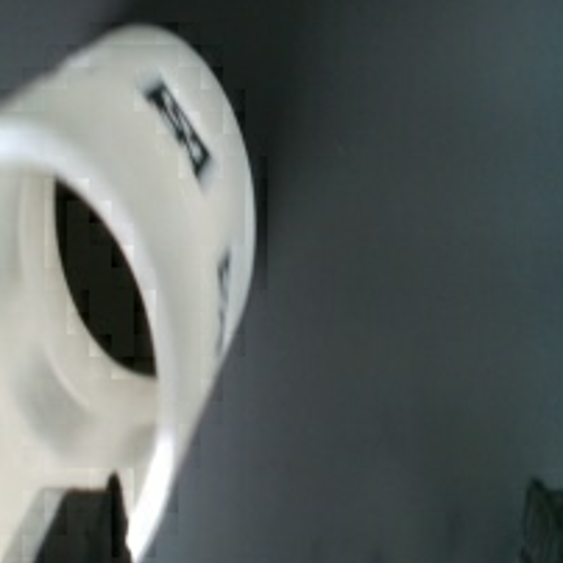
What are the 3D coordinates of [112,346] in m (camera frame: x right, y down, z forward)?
(-0.075, 0.017, 0.200)

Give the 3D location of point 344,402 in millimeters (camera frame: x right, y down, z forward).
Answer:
(30, 33, 209)

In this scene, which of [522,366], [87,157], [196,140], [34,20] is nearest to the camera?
[87,157]

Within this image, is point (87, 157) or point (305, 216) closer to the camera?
point (87, 157)

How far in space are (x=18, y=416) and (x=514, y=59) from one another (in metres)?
0.205

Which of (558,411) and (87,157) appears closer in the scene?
(87,157)

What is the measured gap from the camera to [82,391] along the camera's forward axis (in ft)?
0.560

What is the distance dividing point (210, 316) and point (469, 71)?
131mm

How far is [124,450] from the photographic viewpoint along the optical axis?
159 millimetres

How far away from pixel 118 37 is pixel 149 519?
113 mm

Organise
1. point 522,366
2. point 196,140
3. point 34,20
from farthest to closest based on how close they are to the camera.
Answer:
point 522,366
point 34,20
point 196,140

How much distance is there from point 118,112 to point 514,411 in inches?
7.56

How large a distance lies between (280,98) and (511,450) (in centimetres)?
14.8

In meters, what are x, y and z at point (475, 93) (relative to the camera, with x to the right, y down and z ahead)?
(0.084, -0.046, 0.190)

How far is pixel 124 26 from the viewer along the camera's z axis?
0.183 meters

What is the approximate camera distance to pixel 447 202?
0.196 metres

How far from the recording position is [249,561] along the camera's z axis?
219mm

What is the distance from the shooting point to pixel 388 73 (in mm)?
188

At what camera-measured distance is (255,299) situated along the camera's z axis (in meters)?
0.200

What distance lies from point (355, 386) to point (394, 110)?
73 millimetres

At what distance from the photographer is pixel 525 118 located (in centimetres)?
19.2

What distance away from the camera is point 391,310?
0.665 feet

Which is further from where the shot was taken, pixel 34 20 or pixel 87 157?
pixel 34 20
